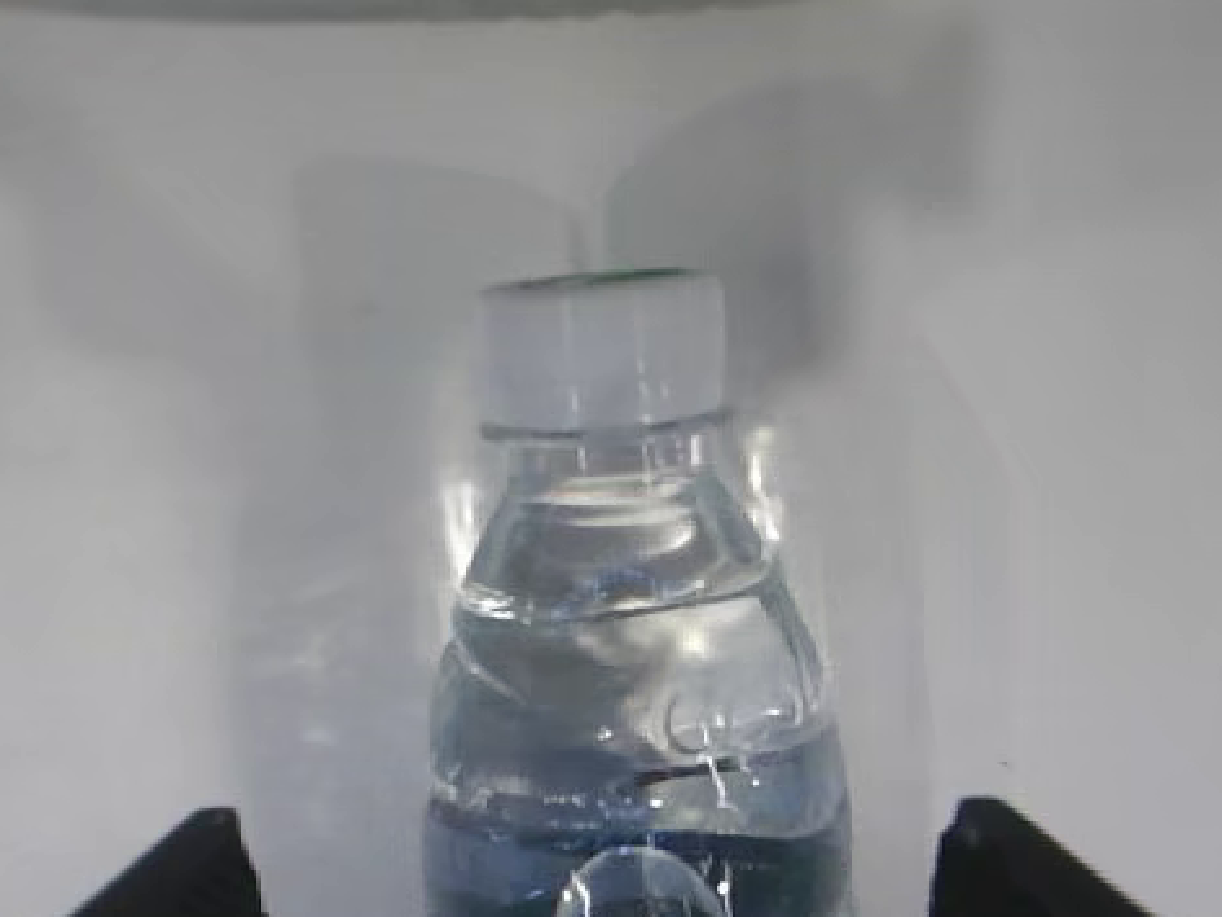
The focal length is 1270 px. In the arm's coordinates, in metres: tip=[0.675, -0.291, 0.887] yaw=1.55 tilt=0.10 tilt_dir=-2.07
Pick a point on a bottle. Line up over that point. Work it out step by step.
Bottle: at (645, 856)
Going straight down, the gripper lands at: (605, 681)
Offset right in the image ~ 0.004 m
Offset up in the image ~ -0.021 m
Image right, in the arm's axes = (cos(yaw), sin(yaw)) = (cos(1.55), sin(1.55)) = (0.021, 1.000)
Image up, in the arm's axes = (-sin(yaw), cos(yaw)) = (-1.000, 0.021)
Move = offset right * image right + offset up * image up = 0.004 * (0.021, 1.000) + (-0.021) * (-1.000, 0.021) = (0.021, 0.004) m
New position = tip + move = (0.675, -0.291) + (0.021, 0.004) = (0.696, -0.287) m
Distance to move = sqrt(0.021**2 + 0.004**2) = 0.021 m
Lined up before the move (within 0.02 m)? 0.021 >= 0.02, so no
